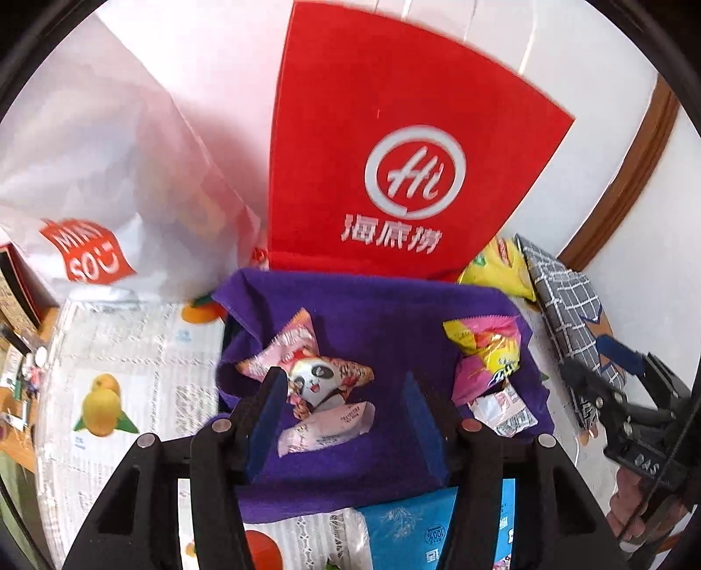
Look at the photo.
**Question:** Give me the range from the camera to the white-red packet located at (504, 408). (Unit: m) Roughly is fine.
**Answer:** About 0.23 m from the camera.

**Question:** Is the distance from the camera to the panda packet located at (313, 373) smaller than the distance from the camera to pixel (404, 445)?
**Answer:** yep

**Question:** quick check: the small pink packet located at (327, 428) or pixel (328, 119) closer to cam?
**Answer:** Looks like pixel (328, 119).

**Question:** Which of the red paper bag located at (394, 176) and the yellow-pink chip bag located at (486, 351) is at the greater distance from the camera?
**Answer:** The yellow-pink chip bag is the more distant one.

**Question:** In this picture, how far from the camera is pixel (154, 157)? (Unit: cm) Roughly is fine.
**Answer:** Its depth is about 13 cm.

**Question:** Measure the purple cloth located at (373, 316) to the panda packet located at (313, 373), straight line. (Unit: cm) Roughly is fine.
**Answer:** roughly 12 cm

